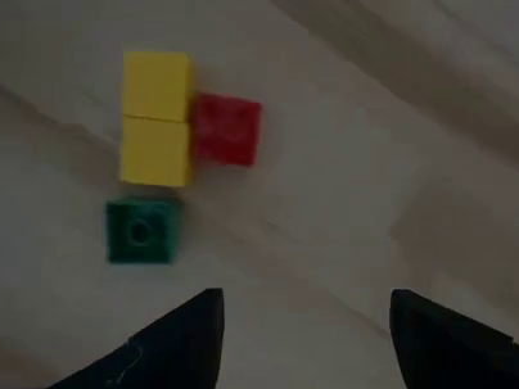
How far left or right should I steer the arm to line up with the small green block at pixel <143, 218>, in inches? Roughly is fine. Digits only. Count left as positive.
3
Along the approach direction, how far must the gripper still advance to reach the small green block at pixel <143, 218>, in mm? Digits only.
101
